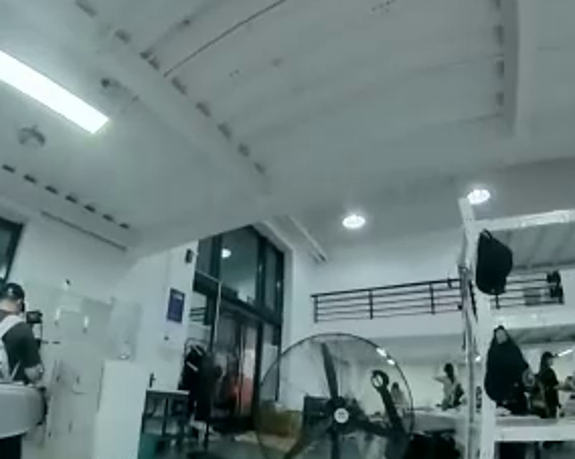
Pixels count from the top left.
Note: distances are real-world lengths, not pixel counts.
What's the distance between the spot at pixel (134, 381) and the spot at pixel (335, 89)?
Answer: Approx. 9.8 feet.
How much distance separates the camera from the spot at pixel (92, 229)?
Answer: Approx. 9.7 feet.
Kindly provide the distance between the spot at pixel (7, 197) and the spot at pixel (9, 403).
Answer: Approx. 10.6 feet.
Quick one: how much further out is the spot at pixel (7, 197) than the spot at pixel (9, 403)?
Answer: Approx. 6.9 feet.
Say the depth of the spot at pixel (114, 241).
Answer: Approx. 10.4 feet.
